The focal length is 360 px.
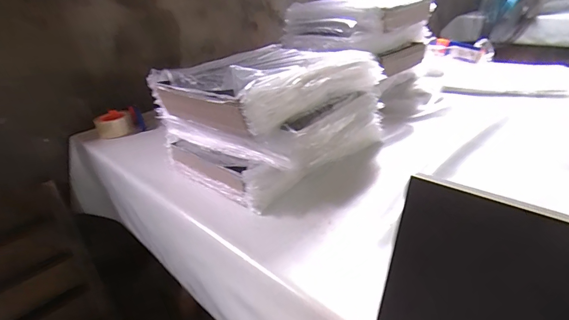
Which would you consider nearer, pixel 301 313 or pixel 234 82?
pixel 301 313

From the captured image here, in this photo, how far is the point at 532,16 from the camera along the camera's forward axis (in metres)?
1.956

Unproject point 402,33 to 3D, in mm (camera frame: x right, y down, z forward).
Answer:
(355, -380, 1094)

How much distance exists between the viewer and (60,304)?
1.099 meters

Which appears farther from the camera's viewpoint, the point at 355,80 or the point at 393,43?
the point at 393,43

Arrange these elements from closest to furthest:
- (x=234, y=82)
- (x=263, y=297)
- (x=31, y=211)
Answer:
(x=263, y=297) < (x=234, y=82) < (x=31, y=211)

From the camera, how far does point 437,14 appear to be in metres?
2.171

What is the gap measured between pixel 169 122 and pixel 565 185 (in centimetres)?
75.6

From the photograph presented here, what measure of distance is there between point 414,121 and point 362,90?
7.58 inches

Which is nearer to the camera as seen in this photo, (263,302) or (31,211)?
(263,302)

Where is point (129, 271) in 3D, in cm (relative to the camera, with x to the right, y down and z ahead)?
(-50.2, 36.0, 117.9)

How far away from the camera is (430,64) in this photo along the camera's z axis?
1228 millimetres

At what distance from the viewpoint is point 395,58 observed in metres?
1.058

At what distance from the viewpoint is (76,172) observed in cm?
106.7

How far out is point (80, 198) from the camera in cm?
108.2

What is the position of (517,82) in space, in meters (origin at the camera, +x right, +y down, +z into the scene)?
(0.661, -0.221, 1.034)

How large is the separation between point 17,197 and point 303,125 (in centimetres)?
88.4

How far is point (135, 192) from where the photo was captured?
0.841 meters

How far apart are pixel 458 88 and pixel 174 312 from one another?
3.791 feet

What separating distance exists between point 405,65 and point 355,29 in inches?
8.55

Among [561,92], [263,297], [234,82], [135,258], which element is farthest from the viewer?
[135,258]

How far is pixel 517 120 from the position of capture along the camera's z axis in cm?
85.6

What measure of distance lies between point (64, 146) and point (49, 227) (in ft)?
0.782
